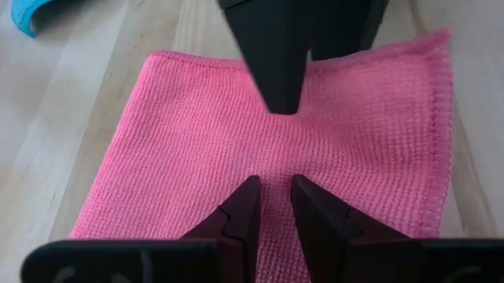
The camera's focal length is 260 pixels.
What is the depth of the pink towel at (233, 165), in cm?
11.8
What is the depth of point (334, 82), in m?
0.122
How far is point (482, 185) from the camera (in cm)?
9.6
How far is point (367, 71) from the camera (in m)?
0.121
